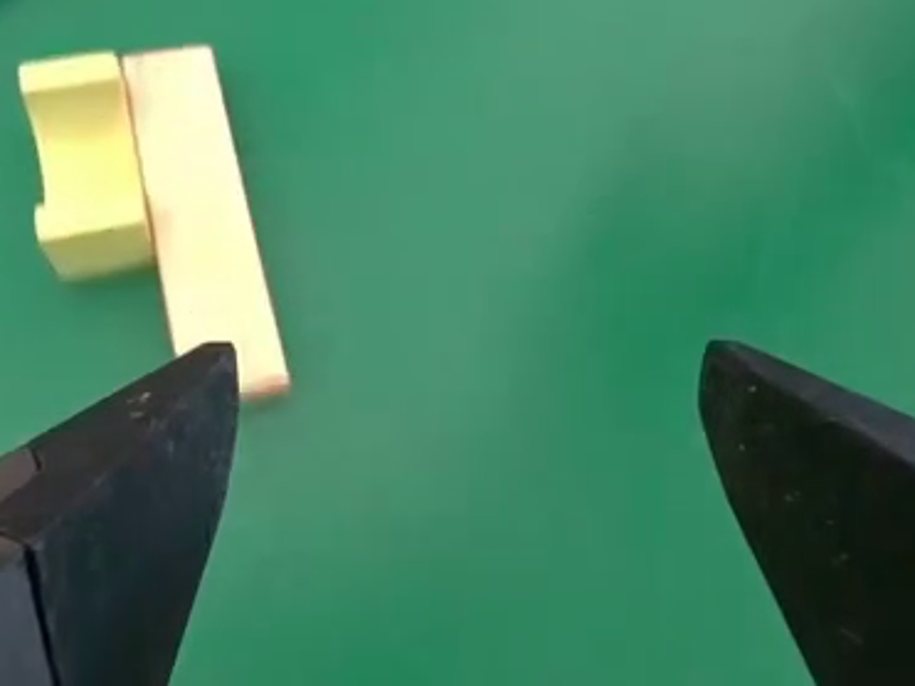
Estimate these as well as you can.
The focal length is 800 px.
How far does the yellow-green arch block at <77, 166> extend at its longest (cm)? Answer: Estimated 6.6 cm.
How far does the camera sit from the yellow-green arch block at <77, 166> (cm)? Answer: Close to 24.2 cm.
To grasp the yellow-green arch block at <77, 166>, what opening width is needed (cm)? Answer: Approximately 2.9 cm.
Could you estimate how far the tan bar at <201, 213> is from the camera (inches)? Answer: Estimated at 9.6 in.
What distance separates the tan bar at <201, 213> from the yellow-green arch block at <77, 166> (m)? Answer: Just about 0.040 m.
